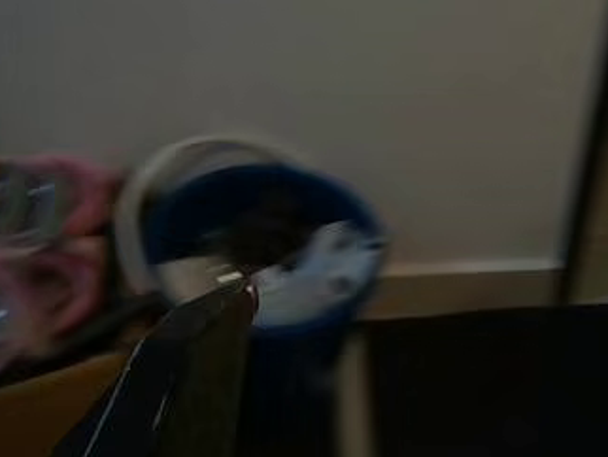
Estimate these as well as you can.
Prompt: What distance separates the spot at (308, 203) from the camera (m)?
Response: roughly 1.015 m

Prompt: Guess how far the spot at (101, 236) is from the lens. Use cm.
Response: roughly 90.9 cm

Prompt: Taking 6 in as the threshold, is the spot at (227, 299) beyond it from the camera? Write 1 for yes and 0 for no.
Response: 0

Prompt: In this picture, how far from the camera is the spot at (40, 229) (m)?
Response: roughly 0.866 m

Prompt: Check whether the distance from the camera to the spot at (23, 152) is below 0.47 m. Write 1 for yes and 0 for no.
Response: 0

